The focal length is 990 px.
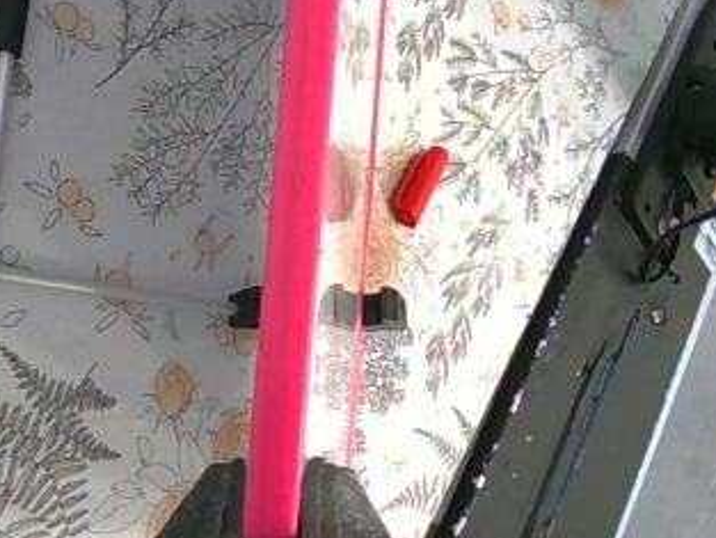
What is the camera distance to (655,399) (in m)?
0.604

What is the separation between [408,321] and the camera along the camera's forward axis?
45.6cm

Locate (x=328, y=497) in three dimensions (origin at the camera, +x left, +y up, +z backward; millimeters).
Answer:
(4, -28, -120)

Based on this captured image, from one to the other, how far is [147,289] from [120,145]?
5.3 centimetres

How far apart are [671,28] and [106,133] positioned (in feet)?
1.379

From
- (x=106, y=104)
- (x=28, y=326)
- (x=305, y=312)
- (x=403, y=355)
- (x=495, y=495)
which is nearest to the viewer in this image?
(x=305, y=312)

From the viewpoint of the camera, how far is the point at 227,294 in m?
0.383

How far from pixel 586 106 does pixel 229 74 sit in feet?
0.826

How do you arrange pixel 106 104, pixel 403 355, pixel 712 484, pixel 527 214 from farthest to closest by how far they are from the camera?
pixel 712 484
pixel 527 214
pixel 403 355
pixel 106 104

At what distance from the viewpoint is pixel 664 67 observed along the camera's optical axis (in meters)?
0.629

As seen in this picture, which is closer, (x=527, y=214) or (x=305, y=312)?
(x=305, y=312)

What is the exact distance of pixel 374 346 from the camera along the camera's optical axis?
440 mm

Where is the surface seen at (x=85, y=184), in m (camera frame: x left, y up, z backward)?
(0.096, 0.029, -0.343)

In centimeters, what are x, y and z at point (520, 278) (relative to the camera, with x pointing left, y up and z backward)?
(-8.3, -0.6, -51.8)

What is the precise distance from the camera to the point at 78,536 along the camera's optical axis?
33.0cm

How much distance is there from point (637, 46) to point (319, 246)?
53.9 centimetres

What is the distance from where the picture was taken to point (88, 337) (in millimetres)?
339

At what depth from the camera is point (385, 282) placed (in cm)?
44.7

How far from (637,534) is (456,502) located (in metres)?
0.165

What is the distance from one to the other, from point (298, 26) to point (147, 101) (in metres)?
0.257

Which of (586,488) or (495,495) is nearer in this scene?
(495,495)

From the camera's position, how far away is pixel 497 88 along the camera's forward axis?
1.687 ft

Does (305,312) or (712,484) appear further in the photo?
(712,484)
